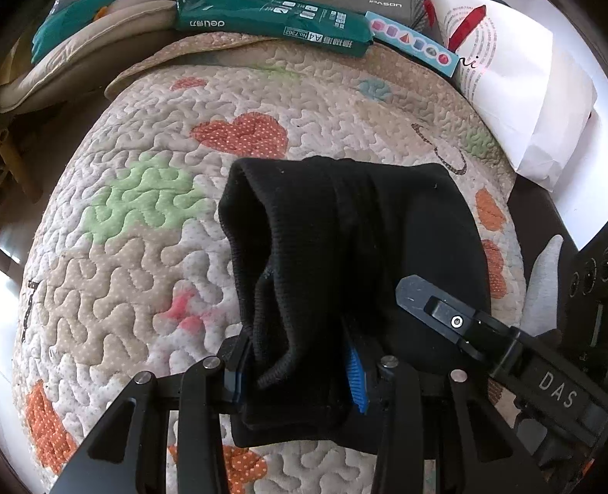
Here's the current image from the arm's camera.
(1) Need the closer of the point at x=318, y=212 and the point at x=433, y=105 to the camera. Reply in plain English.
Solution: That would be the point at x=318, y=212.
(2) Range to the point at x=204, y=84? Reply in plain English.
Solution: 21.9 cm from the camera.
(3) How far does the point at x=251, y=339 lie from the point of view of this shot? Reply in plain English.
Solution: About 8.9 cm.
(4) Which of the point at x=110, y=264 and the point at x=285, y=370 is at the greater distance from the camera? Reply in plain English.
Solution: the point at x=110, y=264
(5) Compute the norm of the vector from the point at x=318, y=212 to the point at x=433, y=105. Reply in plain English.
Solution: 42.7 cm
